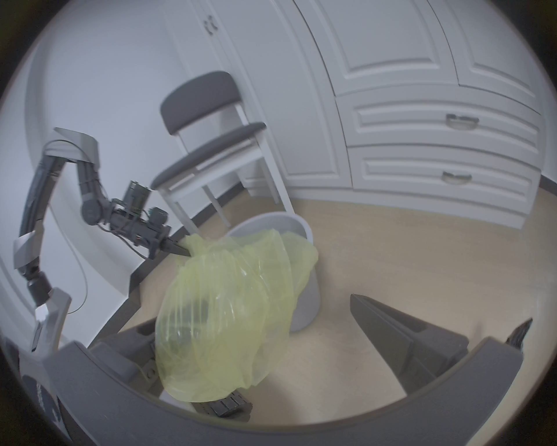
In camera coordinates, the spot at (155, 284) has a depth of seventy-two centimetres.
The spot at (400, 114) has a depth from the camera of thirty-one centimetres.
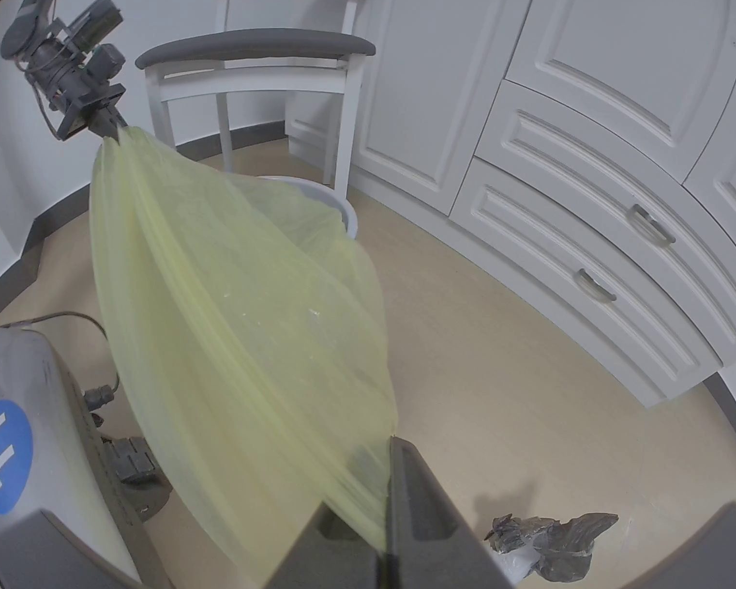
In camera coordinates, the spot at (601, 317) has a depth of forty-five centimetres.
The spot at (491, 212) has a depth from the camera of fifty-six centimetres.
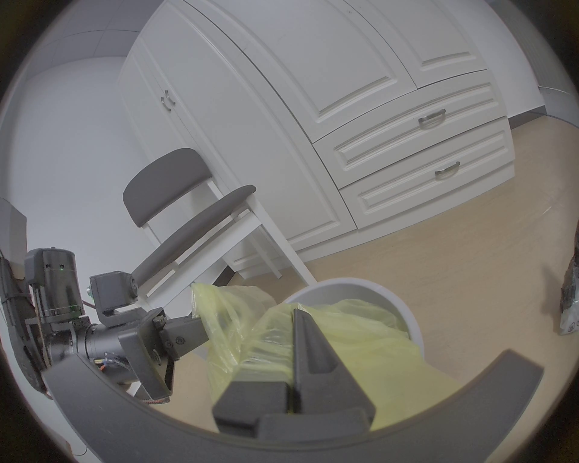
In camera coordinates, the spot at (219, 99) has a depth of forty-five centimetres.
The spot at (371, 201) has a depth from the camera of fifty-two centimetres.
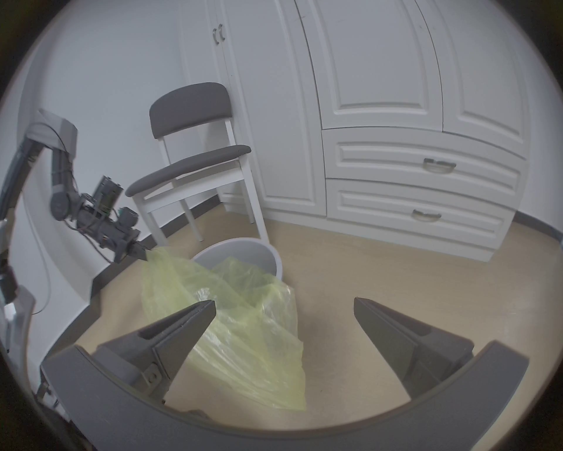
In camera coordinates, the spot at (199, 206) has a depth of one hundred fifteen centimetres.
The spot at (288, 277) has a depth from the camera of fifty-three centimetres.
